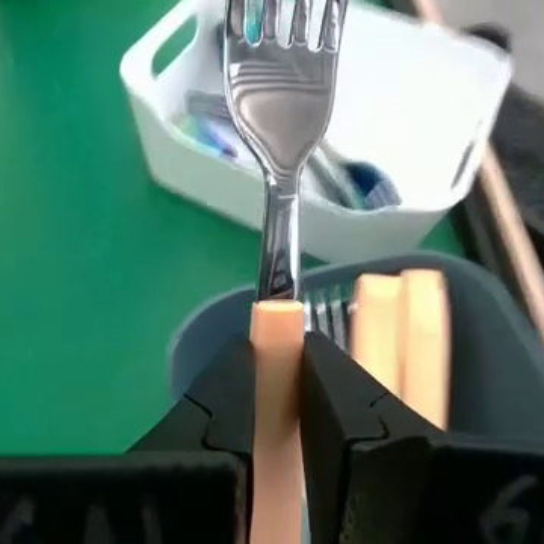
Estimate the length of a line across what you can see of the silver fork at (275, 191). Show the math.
True size ~ 5.5 cm
Opposite edges: (269, 299), (284, 45)
Apparent size = sqrt((284 - 269)**2 + (299 - 45)**2) = 254 px
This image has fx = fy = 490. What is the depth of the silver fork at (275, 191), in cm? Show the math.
Depth = focal length * true size / apparent size = 490 * 5.5 / 254 = 10.6 cm
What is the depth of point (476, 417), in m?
0.212
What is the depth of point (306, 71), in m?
0.105
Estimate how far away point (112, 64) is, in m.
0.411
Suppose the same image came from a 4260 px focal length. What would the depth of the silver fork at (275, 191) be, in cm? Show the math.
Depth = focal length * true size / apparent size = 4260 * 5.5 / 254 = 92.2 cm
